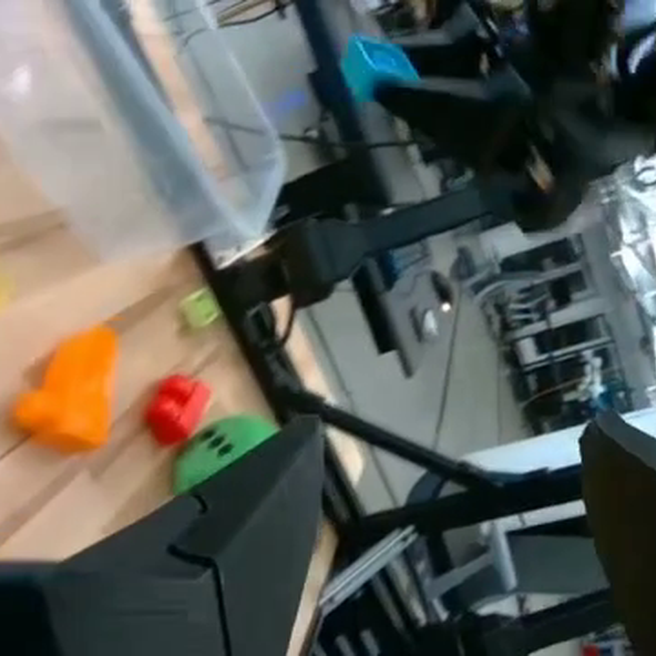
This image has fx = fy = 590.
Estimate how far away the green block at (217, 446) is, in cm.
50.9
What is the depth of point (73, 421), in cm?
40.7
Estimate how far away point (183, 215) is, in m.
0.485
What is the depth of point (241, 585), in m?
0.067
